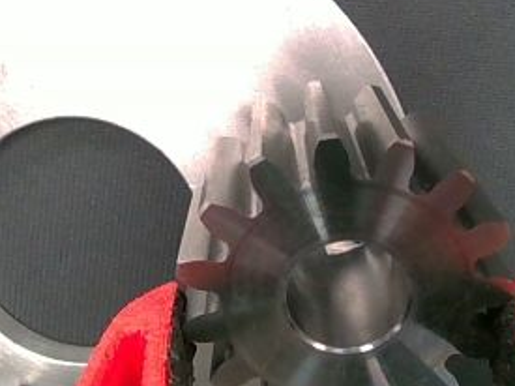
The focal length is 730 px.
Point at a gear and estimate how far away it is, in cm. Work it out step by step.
Pixel: (336, 268)
Endpoints: (204, 186), (455, 328)
Span in the image = √((455 - 204)² + (328 - 186)²) = 288 px
Actual span ≈ 3.6 cm
Depth = focal length · actual span / span in the image = 730 · 3.6 / 288 = 9.1 cm
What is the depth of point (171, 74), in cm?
14.2
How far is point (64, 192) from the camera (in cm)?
15.2
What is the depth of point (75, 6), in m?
0.140
